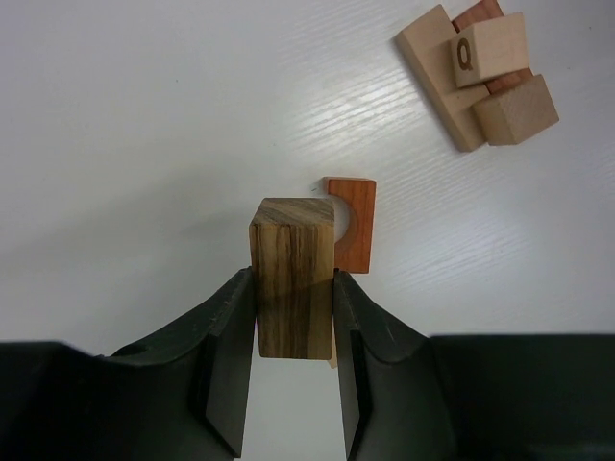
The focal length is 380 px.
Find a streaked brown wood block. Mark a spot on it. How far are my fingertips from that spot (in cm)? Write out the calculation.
Where the fingertips would meet: pixel (294, 277), depth ≈ 14.9 cm
Streaked brown wood block: pixel (291, 230), depth ≈ 12.9 cm
Ahead = object depth - fingertip depth = 12.9 - 14.9 = -2.0 cm
Right of the fingertips ≈ 0.0 cm
Down from the fingertips ≈ -1.9 cm
Total distance = √(ahead² + right² + down²) = √((-2.0)² + 0.0² + (-1.9)²) = 2.8 cm
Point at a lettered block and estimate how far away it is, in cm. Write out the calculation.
Pixel: (490, 50)
Opposite edges: (482, 21), (496, 76)
Size in pixels = √((496 - 482)² + (76 - 21)²) = 57 px
Actual size ≈ 3.0 cm
Depth = focal length · actual size / size in pixels = 380 · 3.0 / 57 = 20.0 cm
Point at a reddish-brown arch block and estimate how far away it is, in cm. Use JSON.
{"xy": [353, 249], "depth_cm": 24.1}
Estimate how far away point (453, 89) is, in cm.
23.7
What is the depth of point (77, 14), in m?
0.226
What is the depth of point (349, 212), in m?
0.262
